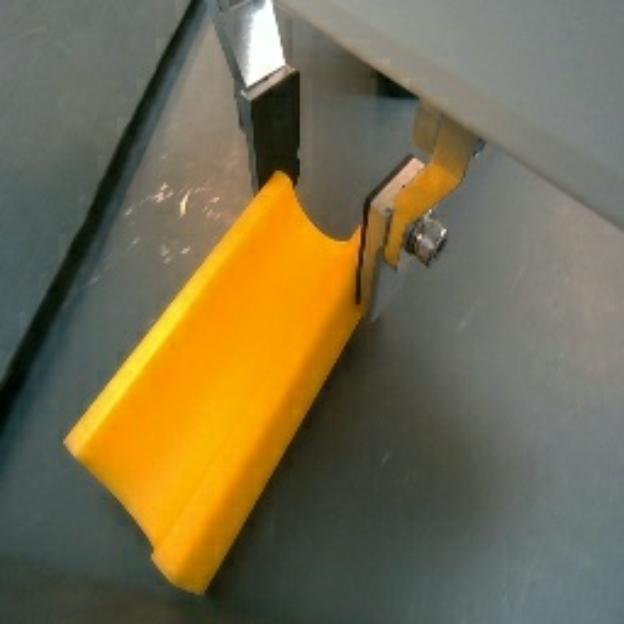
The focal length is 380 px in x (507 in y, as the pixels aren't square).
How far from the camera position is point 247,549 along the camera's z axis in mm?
120

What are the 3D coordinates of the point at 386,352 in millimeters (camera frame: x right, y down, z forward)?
(32, 12, 148)

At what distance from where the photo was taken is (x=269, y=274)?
133mm

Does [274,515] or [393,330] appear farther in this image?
[393,330]

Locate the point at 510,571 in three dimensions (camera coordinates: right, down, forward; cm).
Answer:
(6.1, 5.8, 11.2)

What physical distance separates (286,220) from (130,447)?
0.251 ft

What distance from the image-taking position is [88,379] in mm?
152

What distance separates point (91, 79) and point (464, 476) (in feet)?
0.747

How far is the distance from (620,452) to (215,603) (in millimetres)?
136

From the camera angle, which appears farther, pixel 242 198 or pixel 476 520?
pixel 242 198

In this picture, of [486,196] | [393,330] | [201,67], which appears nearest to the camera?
[393,330]

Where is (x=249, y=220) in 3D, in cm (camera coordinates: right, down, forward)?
(-2.0, -2.4, 13.5)

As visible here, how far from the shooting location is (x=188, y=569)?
98mm

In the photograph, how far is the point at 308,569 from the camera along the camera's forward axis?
117 mm

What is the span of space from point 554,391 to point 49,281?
20.5 cm

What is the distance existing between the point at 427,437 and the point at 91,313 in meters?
0.145

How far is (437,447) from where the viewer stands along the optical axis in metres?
0.130

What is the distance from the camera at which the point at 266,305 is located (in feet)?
0.423

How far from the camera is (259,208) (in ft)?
0.451

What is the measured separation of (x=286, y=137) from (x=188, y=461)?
93 mm

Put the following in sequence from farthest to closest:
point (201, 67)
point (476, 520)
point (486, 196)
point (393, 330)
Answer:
point (201, 67), point (486, 196), point (393, 330), point (476, 520)

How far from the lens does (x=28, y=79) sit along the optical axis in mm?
180

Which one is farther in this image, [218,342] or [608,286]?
[608,286]
